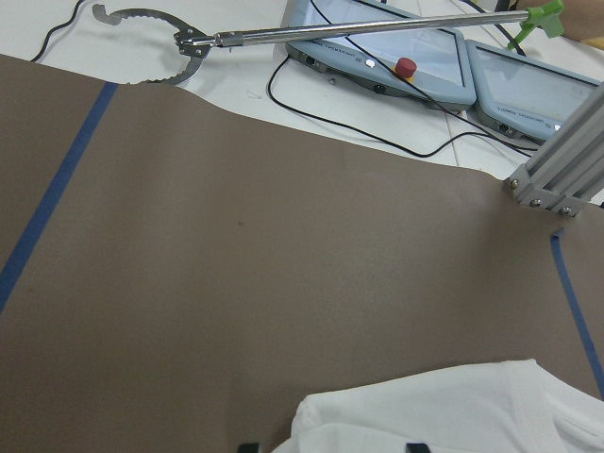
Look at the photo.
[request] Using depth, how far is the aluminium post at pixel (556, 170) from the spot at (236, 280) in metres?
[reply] 0.283 metres
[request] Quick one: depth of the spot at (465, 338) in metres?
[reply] 0.304 metres
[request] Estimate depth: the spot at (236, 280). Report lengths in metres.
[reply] 0.282 metres
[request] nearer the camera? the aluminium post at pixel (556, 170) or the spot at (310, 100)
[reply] the aluminium post at pixel (556, 170)
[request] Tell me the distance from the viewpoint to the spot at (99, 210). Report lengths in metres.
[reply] 0.284 metres
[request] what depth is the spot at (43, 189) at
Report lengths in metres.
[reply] 0.282 metres
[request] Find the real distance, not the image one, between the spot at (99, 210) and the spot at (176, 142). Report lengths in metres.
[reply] 0.084 metres
